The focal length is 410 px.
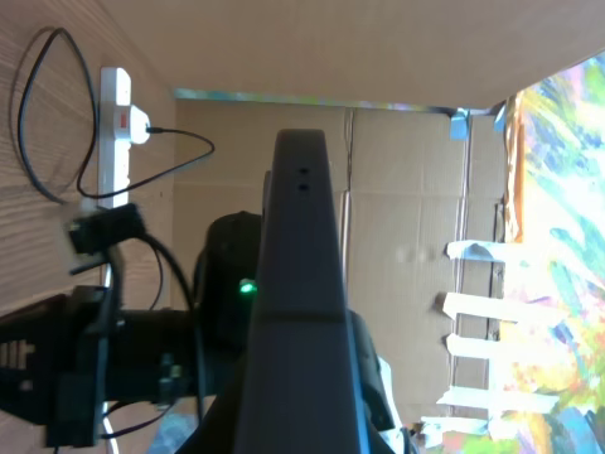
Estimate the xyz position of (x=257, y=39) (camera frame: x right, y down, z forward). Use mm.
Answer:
(-73, -303, 659)

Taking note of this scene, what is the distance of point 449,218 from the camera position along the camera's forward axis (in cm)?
107.6

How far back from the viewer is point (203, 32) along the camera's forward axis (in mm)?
630

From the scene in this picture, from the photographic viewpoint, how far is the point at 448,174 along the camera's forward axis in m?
1.07

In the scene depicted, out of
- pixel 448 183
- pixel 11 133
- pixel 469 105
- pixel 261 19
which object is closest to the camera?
pixel 11 133

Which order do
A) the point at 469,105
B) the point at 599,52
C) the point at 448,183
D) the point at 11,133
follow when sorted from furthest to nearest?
the point at 448,183
the point at 469,105
the point at 599,52
the point at 11,133

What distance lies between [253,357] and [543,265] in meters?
1.23

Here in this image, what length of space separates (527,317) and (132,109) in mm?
1084

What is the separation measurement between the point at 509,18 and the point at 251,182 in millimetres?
640

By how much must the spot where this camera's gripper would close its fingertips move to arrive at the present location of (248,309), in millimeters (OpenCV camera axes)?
(-23, 13, 136)

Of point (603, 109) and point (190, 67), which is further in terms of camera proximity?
point (603, 109)

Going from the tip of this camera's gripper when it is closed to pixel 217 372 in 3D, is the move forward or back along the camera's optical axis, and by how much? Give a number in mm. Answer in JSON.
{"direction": "forward", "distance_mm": 156}

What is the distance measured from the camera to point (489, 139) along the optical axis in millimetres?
1070

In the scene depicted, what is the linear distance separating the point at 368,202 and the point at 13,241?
0.82 m

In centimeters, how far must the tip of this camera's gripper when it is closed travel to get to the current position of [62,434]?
17.8

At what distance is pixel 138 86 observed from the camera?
705 mm

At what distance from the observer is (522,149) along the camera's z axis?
3.546ft

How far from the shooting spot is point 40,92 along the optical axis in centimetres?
40.3

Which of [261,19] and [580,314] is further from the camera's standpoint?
[580,314]

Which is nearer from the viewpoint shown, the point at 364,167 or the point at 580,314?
the point at 364,167

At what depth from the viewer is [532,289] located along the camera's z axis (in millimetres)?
1114

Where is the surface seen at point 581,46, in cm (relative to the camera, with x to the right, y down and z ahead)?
(42.1, -27.4, 64.2)

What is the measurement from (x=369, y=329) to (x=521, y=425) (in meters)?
0.50

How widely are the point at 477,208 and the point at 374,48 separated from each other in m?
0.57

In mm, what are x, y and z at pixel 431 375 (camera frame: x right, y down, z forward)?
(340, 392, 1104)

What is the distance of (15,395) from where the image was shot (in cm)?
21.5

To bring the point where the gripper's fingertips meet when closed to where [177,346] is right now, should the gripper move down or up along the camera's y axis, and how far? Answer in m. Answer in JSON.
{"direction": "down", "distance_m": 0.039}
